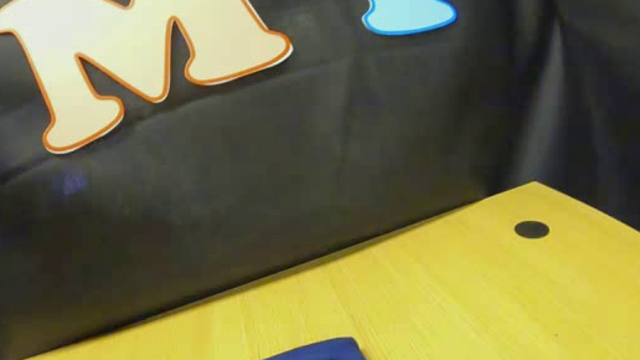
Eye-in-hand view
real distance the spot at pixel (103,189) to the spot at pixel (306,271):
359 mm.
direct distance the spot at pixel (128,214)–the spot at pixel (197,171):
128 mm.
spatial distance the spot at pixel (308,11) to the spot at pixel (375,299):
487 mm.
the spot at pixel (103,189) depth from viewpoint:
524 mm.
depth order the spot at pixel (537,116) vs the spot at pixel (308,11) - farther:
The spot at pixel (537,116).
